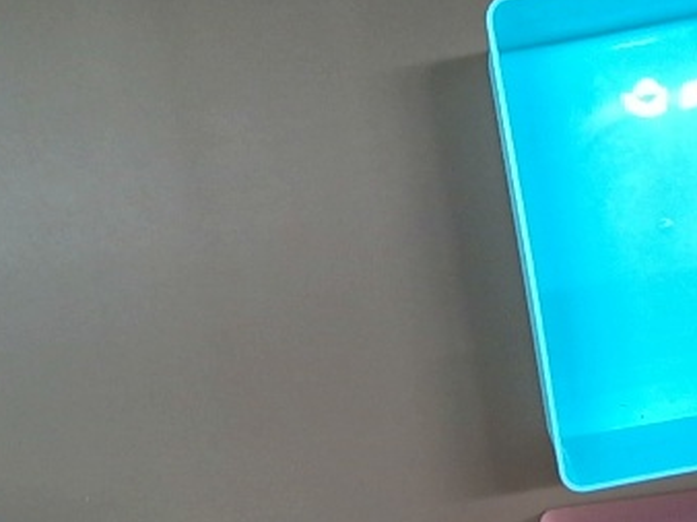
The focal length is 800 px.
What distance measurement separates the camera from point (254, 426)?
615 millimetres

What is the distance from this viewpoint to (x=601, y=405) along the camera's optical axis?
593 millimetres

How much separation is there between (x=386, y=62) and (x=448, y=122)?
63 mm

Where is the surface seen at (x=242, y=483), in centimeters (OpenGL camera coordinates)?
(-8.3, -17.4, -61.7)

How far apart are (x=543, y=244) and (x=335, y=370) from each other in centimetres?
18.4

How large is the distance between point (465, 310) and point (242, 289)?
16.9 centimetres

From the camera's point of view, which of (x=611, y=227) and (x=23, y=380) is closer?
(x=611, y=227)

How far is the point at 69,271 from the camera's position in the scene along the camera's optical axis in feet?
2.05

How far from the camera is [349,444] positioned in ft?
2.00

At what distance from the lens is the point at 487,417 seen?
600 mm

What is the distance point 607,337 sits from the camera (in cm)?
59.2

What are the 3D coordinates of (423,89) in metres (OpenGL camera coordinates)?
(0.056, 0.125, -0.601)

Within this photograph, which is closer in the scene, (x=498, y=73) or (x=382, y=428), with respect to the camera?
(x=498, y=73)

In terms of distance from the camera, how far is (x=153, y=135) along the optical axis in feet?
2.03

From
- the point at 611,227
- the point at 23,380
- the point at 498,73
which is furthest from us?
the point at 23,380

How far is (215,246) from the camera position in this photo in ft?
2.02

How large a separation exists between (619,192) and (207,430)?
1.188 feet

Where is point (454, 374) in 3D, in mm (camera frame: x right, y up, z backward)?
(81, -87, -602)

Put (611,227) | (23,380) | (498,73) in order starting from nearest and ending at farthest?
(498,73) → (611,227) → (23,380)

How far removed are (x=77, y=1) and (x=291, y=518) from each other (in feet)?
1.38

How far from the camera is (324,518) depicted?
0.61m

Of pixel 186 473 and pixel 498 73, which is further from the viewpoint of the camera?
pixel 186 473

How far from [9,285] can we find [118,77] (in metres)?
0.18
